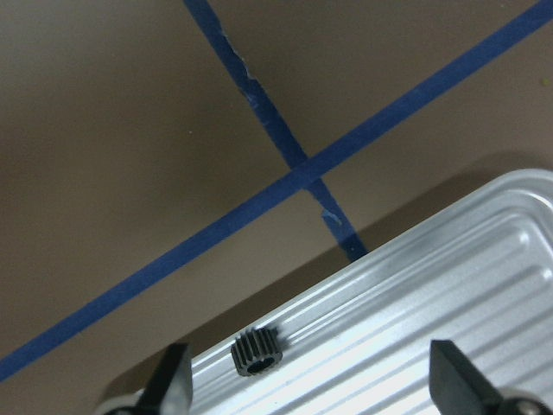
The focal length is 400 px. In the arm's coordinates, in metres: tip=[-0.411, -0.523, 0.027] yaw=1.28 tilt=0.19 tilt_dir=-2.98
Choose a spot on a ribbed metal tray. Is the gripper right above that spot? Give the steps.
Ribbed metal tray: at (465, 278)
Where the gripper would land: (308, 333)
Offset right in the image ≈ 0.071 m
Offset up in the image ≈ 0.025 m
Image right, in the arm's axes = (cos(yaw), sin(yaw)) = (cos(1.28), sin(1.28)) = (0.287, 0.958)
Image up, in the arm's axes = (-sin(yaw), cos(yaw)) = (-0.958, 0.287)
Move = offset right × image right + offset up × image up = 0.071 × (0.287, 0.958) + 0.025 × (-0.958, 0.287) = (-0.004, 0.075) m
Target = tip + move = (-0.411, -0.523) + (-0.004, 0.075) = (-0.415, -0.448) m
Distance to move = √((-0.004)² + 0.075²) = 0.075 m
Lined up (within 0.02 m)? 0.075 ≥ 0.02, so no
